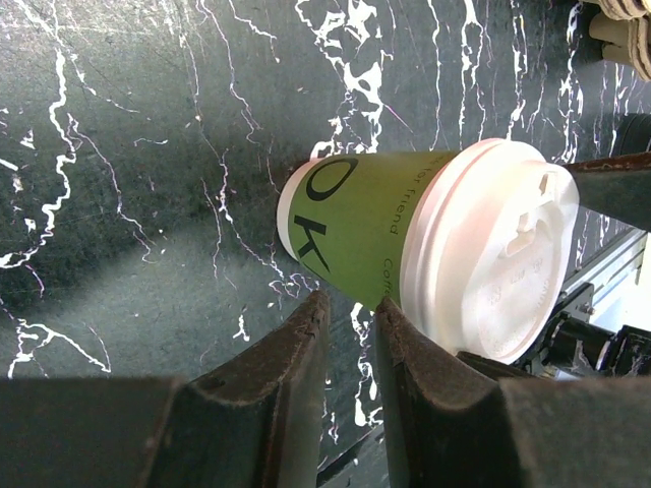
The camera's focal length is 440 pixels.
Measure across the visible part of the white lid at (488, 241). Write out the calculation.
True span ≈ 7.1 cm
Endpoints: (467, 349), (508, 141)
Span in pixels = sqrt((508 - 467)^2 + (349 - 141)^2) = 212 px
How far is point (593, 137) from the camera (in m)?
0.47
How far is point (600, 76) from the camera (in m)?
0.44
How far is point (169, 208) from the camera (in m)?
0.19
